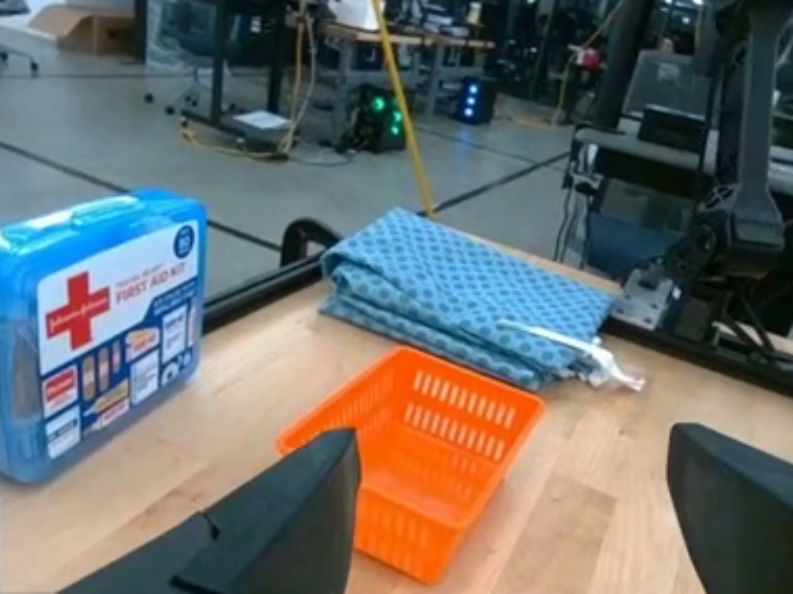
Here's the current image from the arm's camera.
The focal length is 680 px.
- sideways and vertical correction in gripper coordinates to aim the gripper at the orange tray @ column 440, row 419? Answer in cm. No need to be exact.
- Left by 2 centimetres / down by 17 centimetres.
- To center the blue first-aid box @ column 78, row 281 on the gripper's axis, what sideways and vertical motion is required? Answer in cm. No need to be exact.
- Left by 20 centimetres / down by 4 centimetres.
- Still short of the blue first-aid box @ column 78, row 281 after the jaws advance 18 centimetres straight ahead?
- Yes.
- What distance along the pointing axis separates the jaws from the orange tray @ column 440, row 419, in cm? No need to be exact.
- 34 centimetres.
